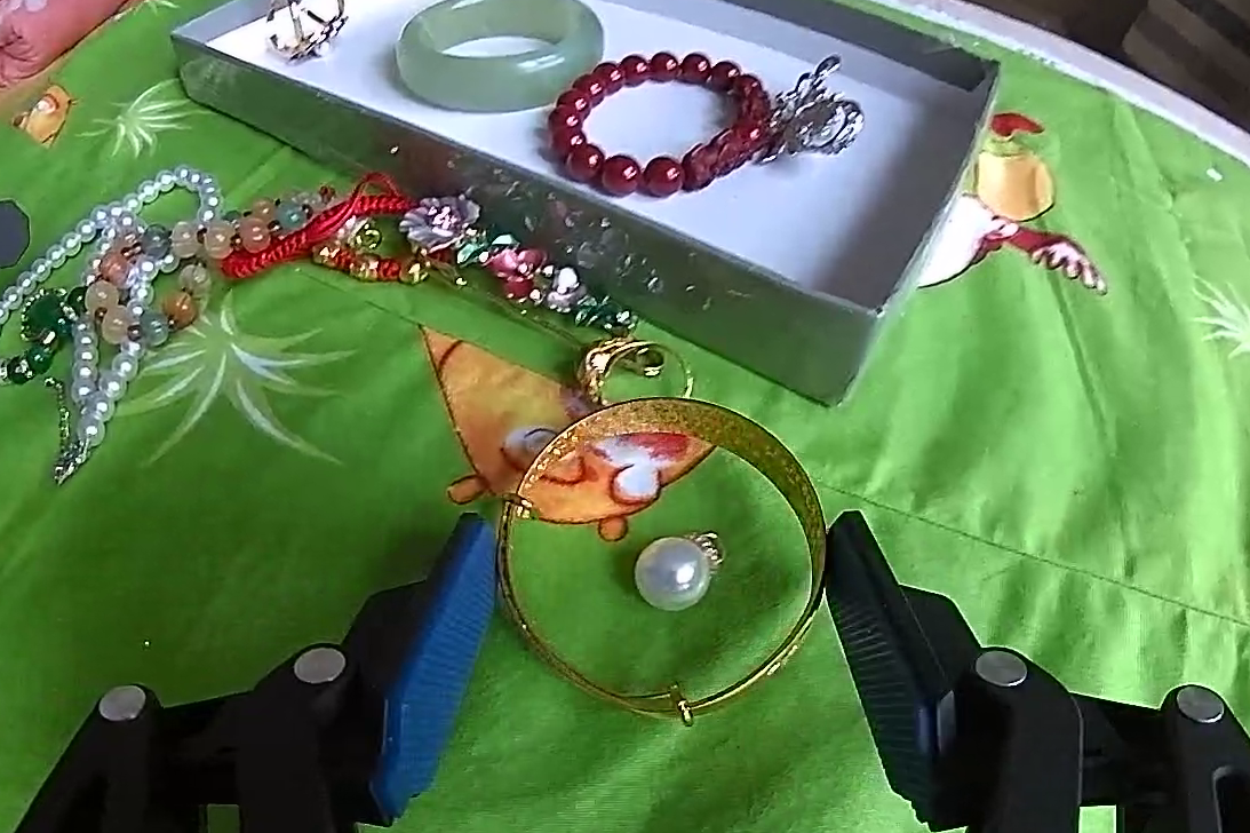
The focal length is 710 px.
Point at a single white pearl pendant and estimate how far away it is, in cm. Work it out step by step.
Pixel: (670, 571)
Edge pixels: (633, 577), (717, 570)
Span in pixels = √((717 - 633)² + (577 - 570)²) = 84 px
Physical span ≈ 1.5 cm
Distance from the camera = focal length × physical span / span in pixels = 710 × 1.5 / 84 = 12.7 cm
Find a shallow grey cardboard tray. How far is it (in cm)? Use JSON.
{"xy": [544, 197], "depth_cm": 16.0}
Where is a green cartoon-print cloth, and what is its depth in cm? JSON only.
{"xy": [1116, 517], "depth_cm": 14.1}
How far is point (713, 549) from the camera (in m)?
0.129
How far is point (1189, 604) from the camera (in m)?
0.126
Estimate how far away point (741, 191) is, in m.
0.208
